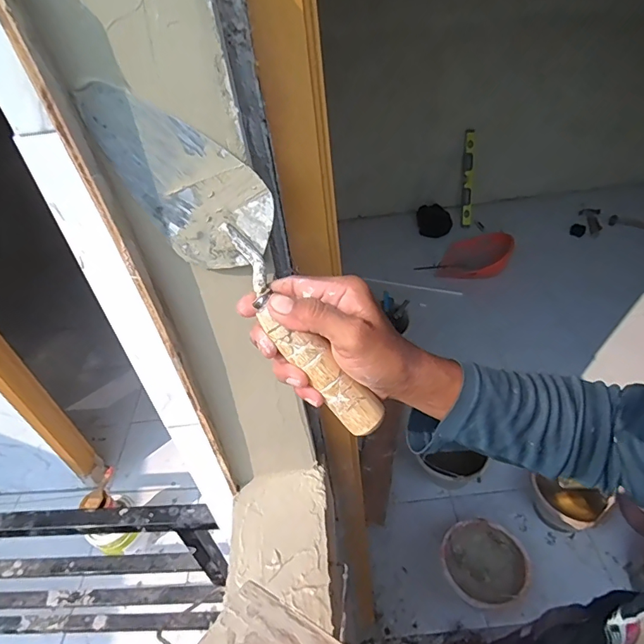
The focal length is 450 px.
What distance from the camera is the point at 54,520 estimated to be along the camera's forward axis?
0.889 m

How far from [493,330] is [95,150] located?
2.171 meters

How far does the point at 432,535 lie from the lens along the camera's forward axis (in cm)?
148.7

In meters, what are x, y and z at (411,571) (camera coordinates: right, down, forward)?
(0.274, 0.763, 1.375)

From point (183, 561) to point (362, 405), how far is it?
2.970 feet

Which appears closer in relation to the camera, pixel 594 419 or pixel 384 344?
pixel 384 344

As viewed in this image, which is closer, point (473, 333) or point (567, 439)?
point (567, 439)

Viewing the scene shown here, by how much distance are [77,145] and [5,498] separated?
83.90 inches

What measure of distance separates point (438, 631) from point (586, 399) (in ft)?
3.907

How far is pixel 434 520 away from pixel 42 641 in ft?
4.325

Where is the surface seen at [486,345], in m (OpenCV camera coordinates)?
(0.817, 0.114, 2.231)

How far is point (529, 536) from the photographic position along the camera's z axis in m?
1.426

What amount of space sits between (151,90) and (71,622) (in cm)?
157.2

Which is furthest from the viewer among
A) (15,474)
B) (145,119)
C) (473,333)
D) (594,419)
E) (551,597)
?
(473,333)

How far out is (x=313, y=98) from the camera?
1.165 ft

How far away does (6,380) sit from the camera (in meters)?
1.428

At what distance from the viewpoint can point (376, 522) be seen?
4.875ft

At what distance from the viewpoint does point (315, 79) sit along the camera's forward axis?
0.348 metres

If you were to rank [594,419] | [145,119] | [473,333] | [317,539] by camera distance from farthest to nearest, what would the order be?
[473,333] → [317,539] → [594,419] → [145,119]

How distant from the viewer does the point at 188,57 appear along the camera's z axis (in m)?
0.281

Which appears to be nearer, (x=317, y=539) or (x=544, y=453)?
(x=544, y=453)

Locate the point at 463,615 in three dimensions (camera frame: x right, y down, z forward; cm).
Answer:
(40.3, 83.6, 128.3)

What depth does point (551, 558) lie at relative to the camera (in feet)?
4.463
